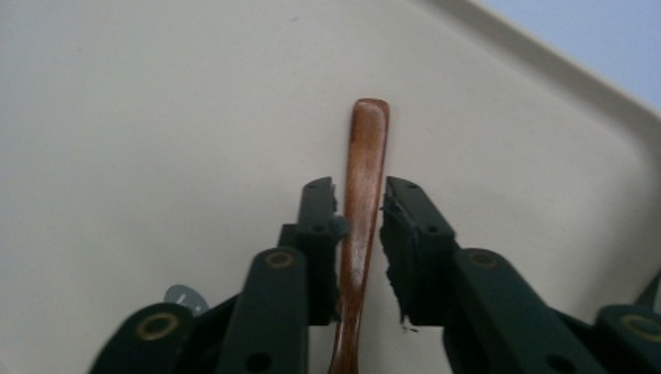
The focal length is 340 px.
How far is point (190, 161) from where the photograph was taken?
15.9 centimetres

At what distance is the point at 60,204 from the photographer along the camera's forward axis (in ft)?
0.54

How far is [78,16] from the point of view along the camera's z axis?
18.7 cm

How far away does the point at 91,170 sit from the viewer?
0.17 metres

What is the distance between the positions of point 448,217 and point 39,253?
0.19 m

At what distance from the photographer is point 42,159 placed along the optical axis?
0.564 ft

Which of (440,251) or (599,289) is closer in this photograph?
(440,251)

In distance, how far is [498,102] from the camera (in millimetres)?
144

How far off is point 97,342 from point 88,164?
0.275 ft

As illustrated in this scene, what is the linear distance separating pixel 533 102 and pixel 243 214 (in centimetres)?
13.3

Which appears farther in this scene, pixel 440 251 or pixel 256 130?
pixel 256 130

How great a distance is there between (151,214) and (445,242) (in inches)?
5.33

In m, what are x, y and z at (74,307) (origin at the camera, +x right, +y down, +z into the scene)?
(-0.117, 0.055, 0.153)

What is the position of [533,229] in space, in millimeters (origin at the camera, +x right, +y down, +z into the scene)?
(80, 17, 132)

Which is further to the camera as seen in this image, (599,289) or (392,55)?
(392,55)

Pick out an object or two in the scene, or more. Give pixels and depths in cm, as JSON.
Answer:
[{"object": "wooden spoon", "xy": [364, 167], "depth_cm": 14.0}]

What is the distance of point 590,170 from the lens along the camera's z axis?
13.4 cm

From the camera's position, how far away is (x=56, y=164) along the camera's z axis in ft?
0.56
